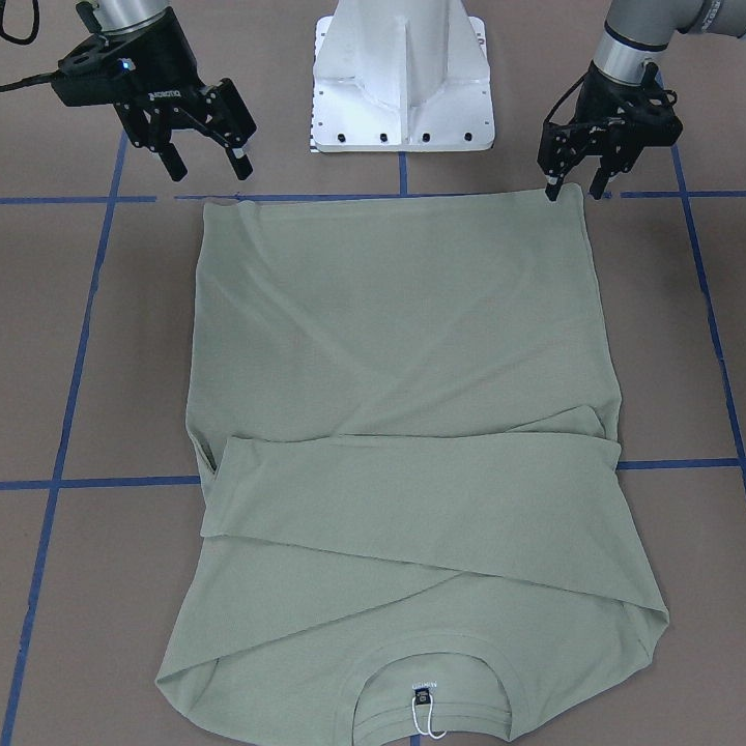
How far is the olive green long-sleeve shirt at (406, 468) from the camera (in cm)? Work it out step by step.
Edge pixels: (193, 468), (618, 468)
Real span ~ 48.4 cm
Span in pixels = 618 - 193 = 425 px
Focal length ~ 720 px
Distance = focal length * real span / span in pixels = 720 * 48.4 / 425 = 82.0 cm
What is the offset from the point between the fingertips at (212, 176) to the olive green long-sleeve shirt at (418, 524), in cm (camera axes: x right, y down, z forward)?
23.0, 39.0, -0.1
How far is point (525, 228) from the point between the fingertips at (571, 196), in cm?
7.4
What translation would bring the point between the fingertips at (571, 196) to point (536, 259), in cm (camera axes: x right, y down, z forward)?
-4.8, 8.5, -0.2
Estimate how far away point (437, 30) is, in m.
0.953
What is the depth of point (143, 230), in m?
0.959
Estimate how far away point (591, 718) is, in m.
0.733
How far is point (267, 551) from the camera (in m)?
0.785
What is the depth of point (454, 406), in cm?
86.9
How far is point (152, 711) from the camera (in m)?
0.718
